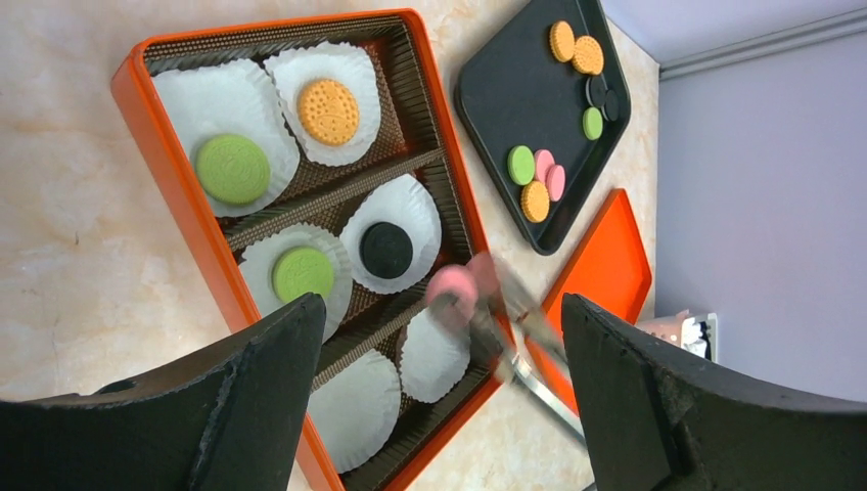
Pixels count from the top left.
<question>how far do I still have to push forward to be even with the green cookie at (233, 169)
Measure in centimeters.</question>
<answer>13.3 centimeters</answer>
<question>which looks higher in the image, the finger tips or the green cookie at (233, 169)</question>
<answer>the green cookie at (233, 169)</answer>
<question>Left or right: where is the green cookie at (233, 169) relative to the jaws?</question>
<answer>left</answer>
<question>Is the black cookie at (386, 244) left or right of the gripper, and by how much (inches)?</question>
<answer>left: 1.7 inches</answer>
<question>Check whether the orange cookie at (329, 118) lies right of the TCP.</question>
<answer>no</answer>
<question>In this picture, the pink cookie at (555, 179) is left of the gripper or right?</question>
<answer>right</answer>
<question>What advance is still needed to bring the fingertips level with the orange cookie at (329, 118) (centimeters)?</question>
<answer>19.7 centimeters</answer>
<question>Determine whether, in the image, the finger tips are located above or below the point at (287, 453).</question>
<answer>above</answer>
